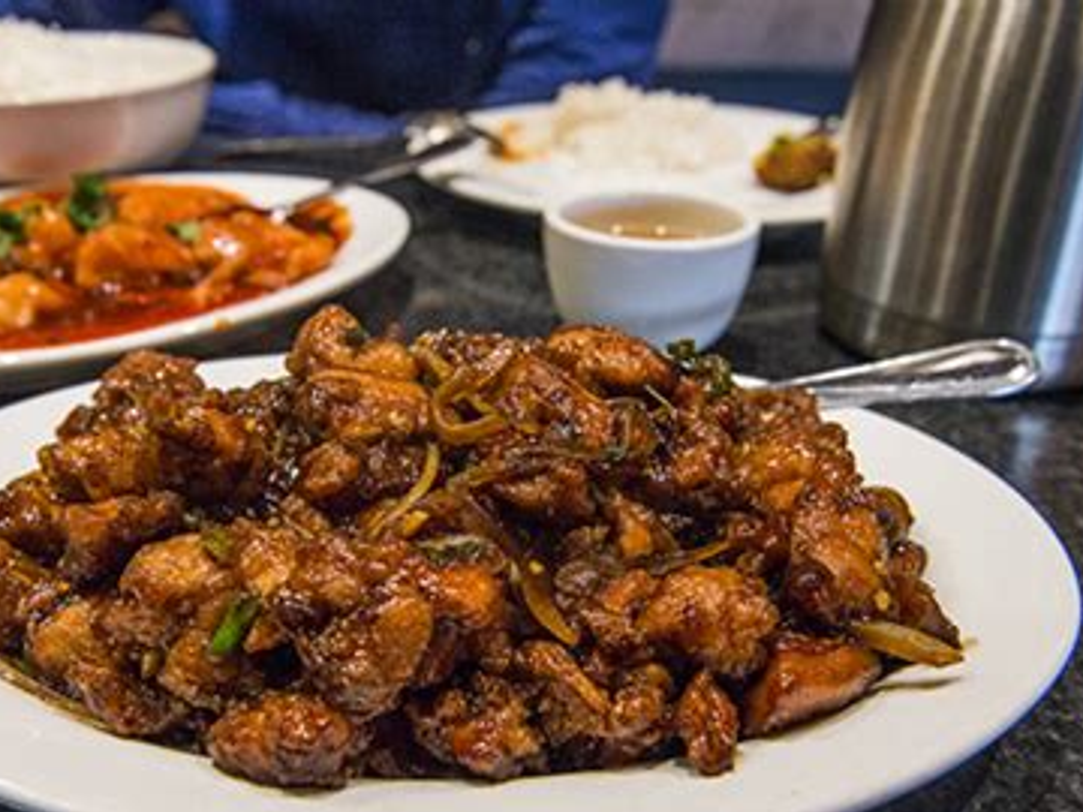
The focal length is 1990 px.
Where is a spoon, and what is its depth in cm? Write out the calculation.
Position in the image: (925, 377)
Opposite edges: (762, 389), (1039, 365)
Span in pixels = sqrt((1039 - 762)^2 + (389 - 365)^2) = 278 px
Physical span ≈ 8.5 cm
Distance from the camera = focal length * physical span / span in pixels = 1990 * 8.5 / 278 = 60.8 cm
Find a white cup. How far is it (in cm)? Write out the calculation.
Position in the image: (651, 266)
Opposite edges: (546, 254), (750, 272)
Span in pixels = sqrt((750 - 546)^2 + (272 - 254)^2) = 205 px
Physical span ≈ 7.4 cm
Distance from the camera = focal length * physical span / span in pixels = 1990 * 7.4 / 205 = 71.8 cm
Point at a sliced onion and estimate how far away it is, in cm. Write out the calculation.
Position in the image: (907, 645)
Opposite edges: (852, 627), (961, 660)
Span in pixels = sqrt((961 - 852)^2 + (660 - 627)^2) = 114 px
Physical span ≈ 2.7 cm
Distance from the camera = focal length * physical span / span in pixels = 1990 * 2.7 / 114 = 47.1 cm
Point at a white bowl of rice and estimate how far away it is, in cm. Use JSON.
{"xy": [19, 100], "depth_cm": 92.4}
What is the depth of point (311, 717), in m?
0.44
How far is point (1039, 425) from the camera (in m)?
0.70
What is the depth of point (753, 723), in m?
0.46
